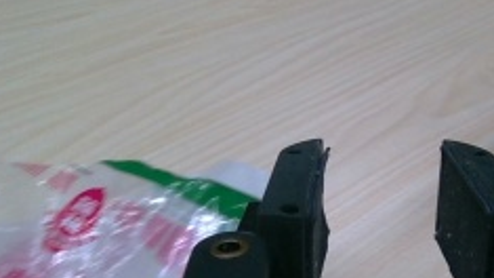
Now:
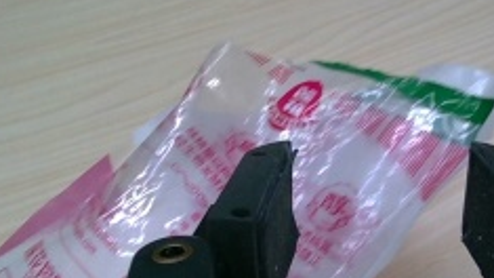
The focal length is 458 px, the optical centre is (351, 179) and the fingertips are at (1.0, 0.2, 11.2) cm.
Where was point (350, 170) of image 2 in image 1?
out of view
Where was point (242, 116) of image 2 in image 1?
[11, 240]
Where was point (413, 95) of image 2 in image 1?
[197, 201]
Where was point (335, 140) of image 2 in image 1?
[116, 257]
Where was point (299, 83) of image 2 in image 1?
[81, 191]
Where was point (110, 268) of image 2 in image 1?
out of view
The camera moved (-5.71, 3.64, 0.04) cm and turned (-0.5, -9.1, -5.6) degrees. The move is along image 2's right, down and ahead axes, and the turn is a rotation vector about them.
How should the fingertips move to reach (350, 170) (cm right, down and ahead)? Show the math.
Match in image 1: out of view, so can't triangulate
Depth by eye ≈ 17.5 cm
Right of the camera = (x − centre x) × depth ÷ focal length = (350 − 351) × 17.5 ÷ 458 = 0.0 cm
Down from the camera = (y − centre y) × depth ÷ focal length = (170 − 179) × 17.5 ÷ 458 = -0.3 cm
From the fingertips = (right, down, depth) − fingertips = (0.0, -0.3, 17.5) − (1.0, 0.2, 11.2) = (-1.0, -0.5, 6.3) cm
Between the fingers? no
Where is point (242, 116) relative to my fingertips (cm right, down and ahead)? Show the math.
Match in image 1: (11, 240)
Lens distortion: small
Without the rotation = (11, 240) rotated by (0.5, 9.1, 5.6) degrees = (109, 203)
Parallax in x = 109 − 242 = -133 px
Pixels from centre = 109 − 351 = -242 px
Depth = (focal length × move right − pixels from centre × move ahead) ÷ parallax = (458 × (-5.71) − (-242) × 0.04) ÷ (-133) = (-2615.18 − (-9.68)) ÷ (-133) = -2605.5 ÷ (-133) = 19.6 cm
Right of the camera = (x − centre x) × depth ÷ focal length = (242 − 351) × 19.6 ÷ 458 = -4.7 cm
Down from the camera = (y − centre y) × depth ÷ focal length = (116 − 179) × 19.6 ÷ 458 = -2.7 cm
From the fingertips = (right, down, depth) − fingertips = (-4.7, -2.7, 19.6) − (1.0, 0.2, 11.2) = (-5.7, -2.9, 8.4) cm
Between the fingers? no
